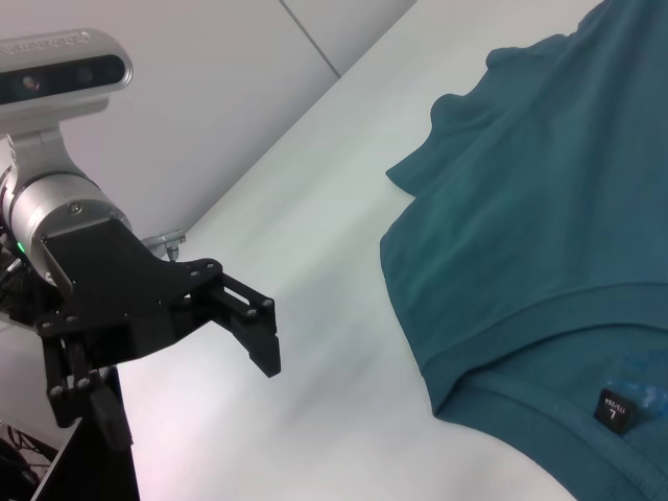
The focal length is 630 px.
Input: Guess how far the spot at (628,469) is from the lens. (Unit: inches) Leave out the unit.
Output: 9.7
Input: Camera distance of the spot at (303,168), in inches? Leave out the unit.
Output: 27.3
Input: How far from the camera would you say the spot at (487,295) is, in inches? Leave out the unit.
Output: 14.2
Input: Work out how far the spot at (570,403) is from the spot at (82,157). (Unit: inches) Leave out the unit.
Output: 25.2
Input: What's the 3D distance the spot at (306,142) to the spot at (487,295), in inches? Leave out the unit.
Output: 16.9
Input: depth of the spot at (570,403)
(Unit: inches) Leave out the unit.
Output: 11.0
